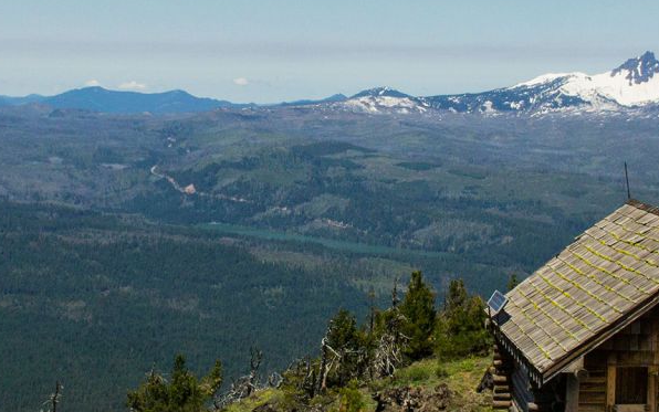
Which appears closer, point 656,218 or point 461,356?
point 656,218

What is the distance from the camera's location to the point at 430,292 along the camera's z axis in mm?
55833

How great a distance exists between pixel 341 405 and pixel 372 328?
2672 cm

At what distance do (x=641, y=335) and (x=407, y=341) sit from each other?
1367 inches

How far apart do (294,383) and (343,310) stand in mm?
8125

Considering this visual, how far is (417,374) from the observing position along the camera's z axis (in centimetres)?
4382

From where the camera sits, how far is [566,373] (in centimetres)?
1987

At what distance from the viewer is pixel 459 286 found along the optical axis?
60.8 metres

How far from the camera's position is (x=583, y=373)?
65.5 feet

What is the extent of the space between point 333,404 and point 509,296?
35.2 ft

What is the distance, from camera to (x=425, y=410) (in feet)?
96.4

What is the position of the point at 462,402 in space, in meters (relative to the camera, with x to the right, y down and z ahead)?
(5.25, 7.69, 30.44)

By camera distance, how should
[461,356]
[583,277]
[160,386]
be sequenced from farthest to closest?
1. [160,386]
2. [461,356]
3. [583,277]

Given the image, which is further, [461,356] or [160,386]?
[160,386]

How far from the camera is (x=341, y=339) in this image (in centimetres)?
5278

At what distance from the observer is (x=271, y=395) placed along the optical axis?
185 ft

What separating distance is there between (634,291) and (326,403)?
24.2m

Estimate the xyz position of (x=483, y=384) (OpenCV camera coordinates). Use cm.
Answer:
(670, 774, 3355)

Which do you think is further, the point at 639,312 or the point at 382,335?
the point at 382,335

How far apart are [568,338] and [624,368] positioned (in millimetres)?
2427

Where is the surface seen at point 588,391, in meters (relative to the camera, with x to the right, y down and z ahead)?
(7.17, 5.13, 21.33)

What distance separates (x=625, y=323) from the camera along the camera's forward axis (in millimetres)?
19422

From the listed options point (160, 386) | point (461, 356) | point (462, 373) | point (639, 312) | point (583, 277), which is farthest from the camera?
point (160, 386)
